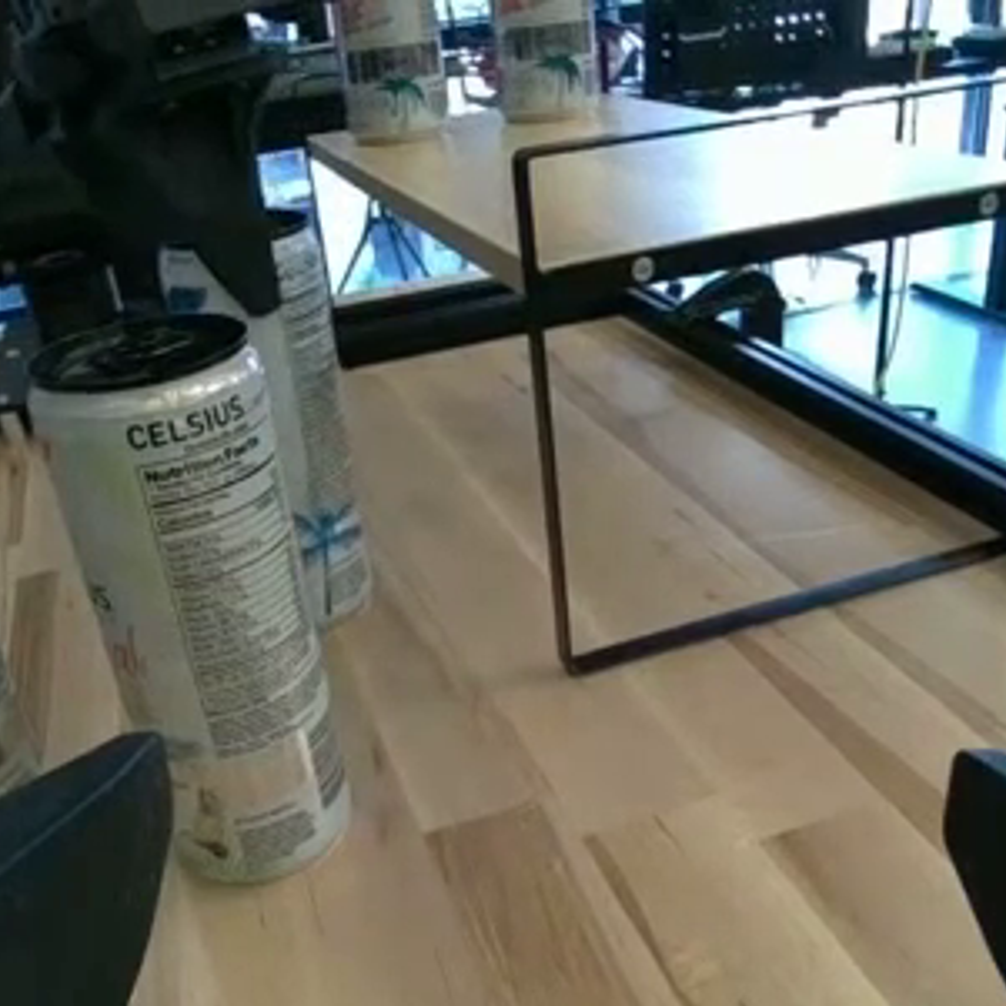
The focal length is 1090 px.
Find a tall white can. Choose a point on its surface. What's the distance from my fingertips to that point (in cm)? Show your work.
Where the fingertips would meet: pixel (586, 792), depth ≈ 10.9 cm
Tall white can: pixel (406, 88), depth ≈ 58.5 cm
Ahead = object depth - fingertip depth = 58.5 - 10.9 = 47.6 cm
Right of the fingertips ≈ -5.1 cm
Down from the fingertips ≈ -29.9 cm
Total distance = sqrt(ahead^2 + right^2 + down^2) = sqrt(47.6^2 + (-5.1)^2 + (-29.9)^2) = 56.4 cm
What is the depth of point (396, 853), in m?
0.329
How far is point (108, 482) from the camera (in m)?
0.250
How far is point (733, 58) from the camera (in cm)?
225.1
